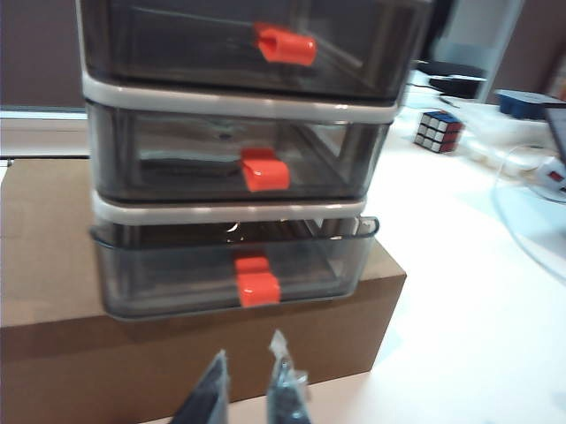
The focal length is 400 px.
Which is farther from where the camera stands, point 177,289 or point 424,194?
point 424,194

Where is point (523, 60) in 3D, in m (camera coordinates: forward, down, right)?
(0.960, -0.364, 0.556)

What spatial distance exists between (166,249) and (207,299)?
36 mm

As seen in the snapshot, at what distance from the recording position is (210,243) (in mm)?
194

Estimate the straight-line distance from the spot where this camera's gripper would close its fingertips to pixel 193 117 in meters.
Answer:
0.108

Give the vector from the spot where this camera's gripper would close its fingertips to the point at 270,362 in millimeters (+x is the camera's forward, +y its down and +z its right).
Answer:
(164, 59, -4)

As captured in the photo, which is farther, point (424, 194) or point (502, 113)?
point (502, 113)

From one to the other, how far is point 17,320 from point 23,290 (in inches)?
0.83

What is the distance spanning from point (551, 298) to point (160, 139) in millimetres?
436

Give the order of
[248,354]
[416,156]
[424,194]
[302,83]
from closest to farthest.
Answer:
[302,83] < [248,354] < [424,194] < [416,156]

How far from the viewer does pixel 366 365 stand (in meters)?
0.298

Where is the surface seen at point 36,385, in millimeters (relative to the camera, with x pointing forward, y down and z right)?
(193, 83, -122)

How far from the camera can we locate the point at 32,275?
207mm

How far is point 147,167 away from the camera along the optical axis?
171 millimetres

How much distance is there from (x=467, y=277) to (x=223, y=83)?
367mm

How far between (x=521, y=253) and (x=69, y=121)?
0.640 metres

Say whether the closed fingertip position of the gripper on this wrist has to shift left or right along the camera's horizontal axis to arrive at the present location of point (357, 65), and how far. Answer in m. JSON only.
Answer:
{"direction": "right", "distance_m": 0.040}

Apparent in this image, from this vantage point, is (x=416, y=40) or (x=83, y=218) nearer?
(x=416, y=40)

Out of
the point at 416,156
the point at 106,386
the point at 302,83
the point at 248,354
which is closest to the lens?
the point at 302,83

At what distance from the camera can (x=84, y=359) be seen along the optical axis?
0.645 feet

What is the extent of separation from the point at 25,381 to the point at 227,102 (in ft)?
0.532

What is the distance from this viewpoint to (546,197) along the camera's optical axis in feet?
2.203

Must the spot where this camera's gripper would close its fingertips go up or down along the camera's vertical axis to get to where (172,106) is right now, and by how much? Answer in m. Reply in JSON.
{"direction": "up", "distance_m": 0.080}

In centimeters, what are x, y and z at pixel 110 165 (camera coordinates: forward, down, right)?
(16.6, -2.0, -7.4)

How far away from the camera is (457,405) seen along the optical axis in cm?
28.9

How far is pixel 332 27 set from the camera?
17.2 cm

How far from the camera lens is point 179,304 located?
201 mm
